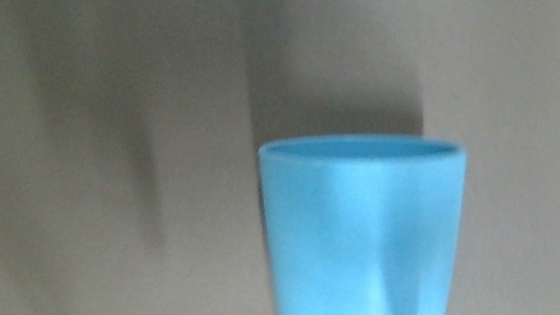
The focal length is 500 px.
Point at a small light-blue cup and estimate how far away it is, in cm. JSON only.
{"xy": [362, 208], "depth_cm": 17.8}
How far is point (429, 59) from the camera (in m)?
0.22
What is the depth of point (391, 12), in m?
0.22
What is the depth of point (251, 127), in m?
0.23
